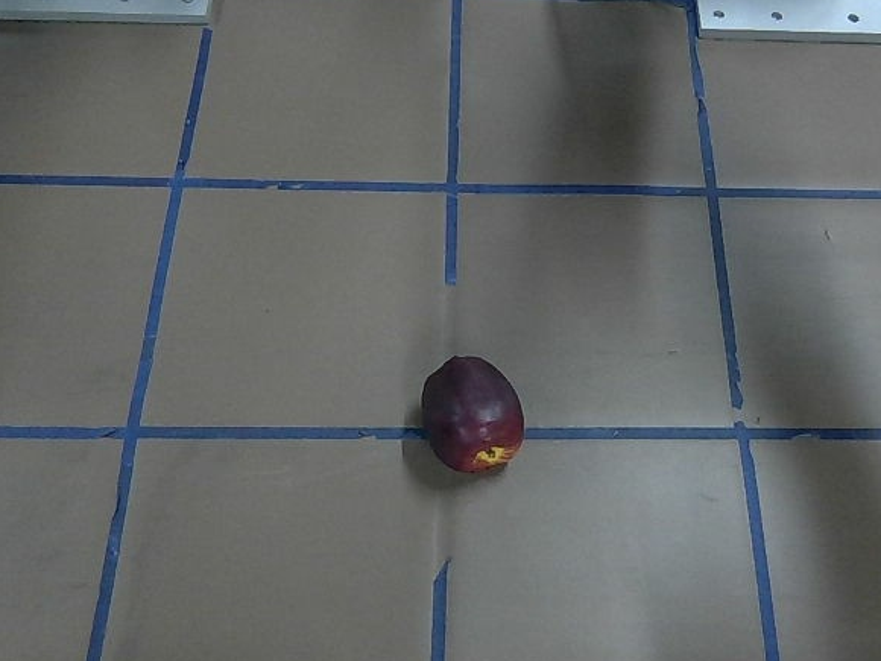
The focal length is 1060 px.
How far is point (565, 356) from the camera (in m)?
0.893
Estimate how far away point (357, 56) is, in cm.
103.8
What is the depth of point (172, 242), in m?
0.933
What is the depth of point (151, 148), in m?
0.981
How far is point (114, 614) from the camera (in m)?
0.772
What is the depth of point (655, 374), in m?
0.888
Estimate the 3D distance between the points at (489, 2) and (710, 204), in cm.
32.0
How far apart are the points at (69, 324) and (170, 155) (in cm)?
18.5
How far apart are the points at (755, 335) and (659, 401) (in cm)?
10.7
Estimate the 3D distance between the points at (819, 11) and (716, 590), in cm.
60.5
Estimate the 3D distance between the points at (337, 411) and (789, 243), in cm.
42.4
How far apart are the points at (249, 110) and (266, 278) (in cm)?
18.6
